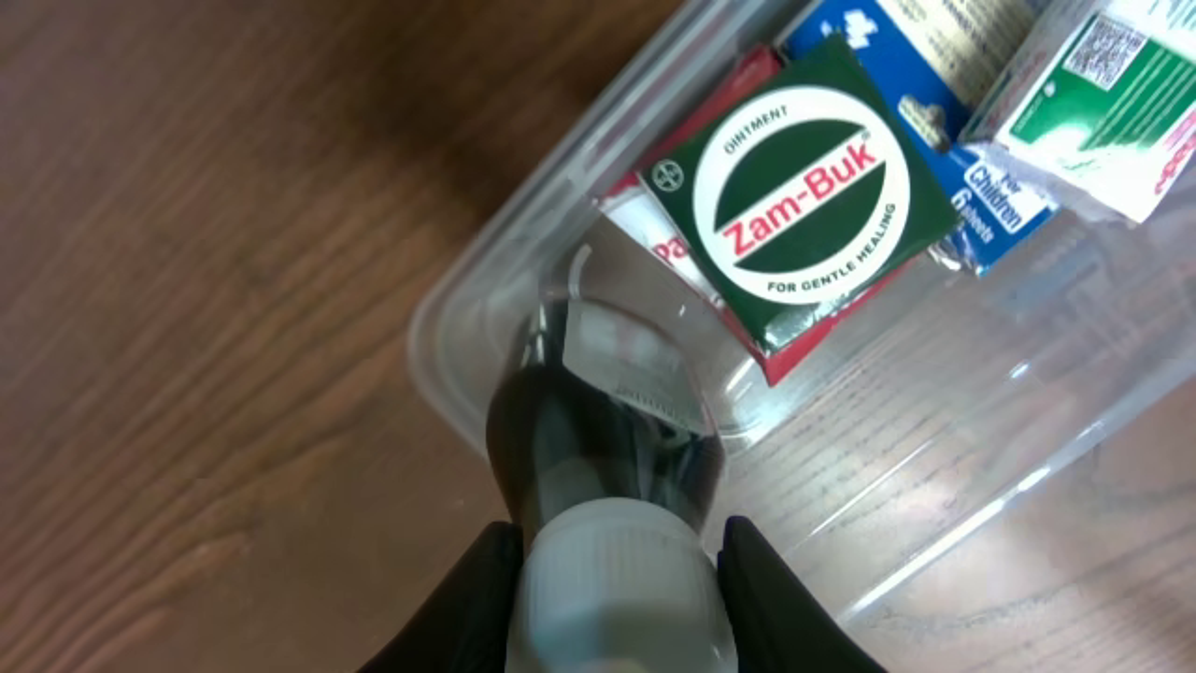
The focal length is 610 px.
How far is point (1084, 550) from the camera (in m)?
0.246
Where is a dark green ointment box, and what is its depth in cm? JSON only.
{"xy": [804, 199], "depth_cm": 15.8}
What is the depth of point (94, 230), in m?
0.249
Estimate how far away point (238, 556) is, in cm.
27.9
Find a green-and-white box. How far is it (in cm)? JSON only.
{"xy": [1086, 118], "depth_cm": 16.0}
